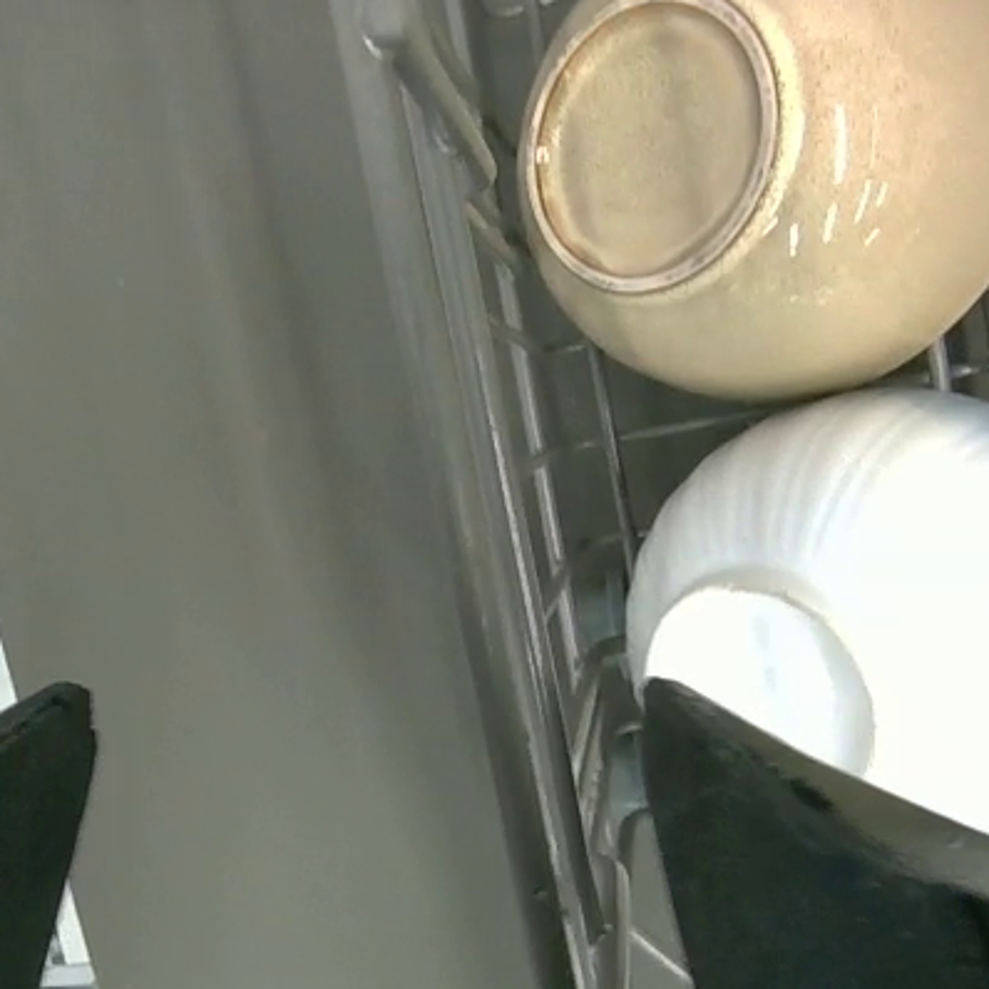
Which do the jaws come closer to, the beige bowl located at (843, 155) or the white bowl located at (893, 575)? white bowl
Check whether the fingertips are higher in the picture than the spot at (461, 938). yes
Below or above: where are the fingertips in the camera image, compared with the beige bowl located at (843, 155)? below
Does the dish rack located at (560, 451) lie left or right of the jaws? right
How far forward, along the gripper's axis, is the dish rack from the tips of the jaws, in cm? 16
